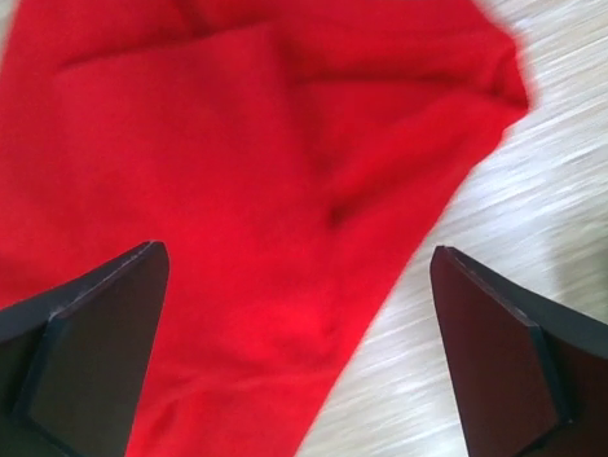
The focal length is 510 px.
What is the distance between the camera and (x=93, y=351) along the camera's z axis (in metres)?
0.102

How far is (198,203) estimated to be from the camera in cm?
24.4

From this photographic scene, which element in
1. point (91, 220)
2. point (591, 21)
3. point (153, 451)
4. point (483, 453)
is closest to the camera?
point (483, 453)

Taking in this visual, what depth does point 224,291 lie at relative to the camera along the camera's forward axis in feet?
0.849

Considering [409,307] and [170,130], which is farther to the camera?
[409,307]

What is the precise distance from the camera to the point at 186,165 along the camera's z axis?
23.7 cm

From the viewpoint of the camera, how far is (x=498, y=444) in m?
0.102

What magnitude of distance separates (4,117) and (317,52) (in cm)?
14.9

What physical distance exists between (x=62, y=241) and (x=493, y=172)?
0.215 metres

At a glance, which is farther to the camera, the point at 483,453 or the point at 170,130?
the point at 170,130

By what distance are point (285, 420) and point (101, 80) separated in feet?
0.665

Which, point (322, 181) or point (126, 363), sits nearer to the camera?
point (126, 363)

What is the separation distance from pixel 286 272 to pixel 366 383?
0.083 metres

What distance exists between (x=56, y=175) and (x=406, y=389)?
0.214 metres

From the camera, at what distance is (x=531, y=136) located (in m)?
0.234

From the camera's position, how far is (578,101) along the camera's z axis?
22.8 centimetres

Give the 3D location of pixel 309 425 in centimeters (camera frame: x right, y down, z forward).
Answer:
(0.3, 11.0, 29.3)

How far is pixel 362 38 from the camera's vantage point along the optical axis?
217 millimetres

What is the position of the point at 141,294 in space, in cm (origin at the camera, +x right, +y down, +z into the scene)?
(-4.1, 1.7, 13.1)

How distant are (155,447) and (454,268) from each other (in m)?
0.237

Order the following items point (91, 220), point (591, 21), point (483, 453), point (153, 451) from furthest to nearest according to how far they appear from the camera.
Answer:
point (153, 451) → point (91, 220) → point (591, 21) → point (483, 453)

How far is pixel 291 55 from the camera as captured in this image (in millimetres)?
221

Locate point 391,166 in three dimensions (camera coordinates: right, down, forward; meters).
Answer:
(0.041, -0.029, 0.235)
